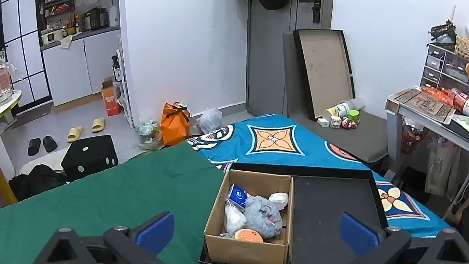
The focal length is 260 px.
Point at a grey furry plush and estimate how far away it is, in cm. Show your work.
Position in the image: (262, 214)
Endpoints: (245, 207), (281, 228)
Apparent span = √((281 − 245)² + (228 − 207)²) = 42 px
True span ≈ 8.9 cm
Depth = focal length × true span / apparent span = 260 × 8.9 / 42 = 55.1 cm
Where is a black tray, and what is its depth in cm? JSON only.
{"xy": [326, 193], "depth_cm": 67.5}
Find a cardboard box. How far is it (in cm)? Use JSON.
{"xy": [270, 254], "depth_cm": 42.8}
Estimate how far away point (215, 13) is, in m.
1.60
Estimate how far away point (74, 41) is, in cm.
190.3
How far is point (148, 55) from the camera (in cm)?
149.4
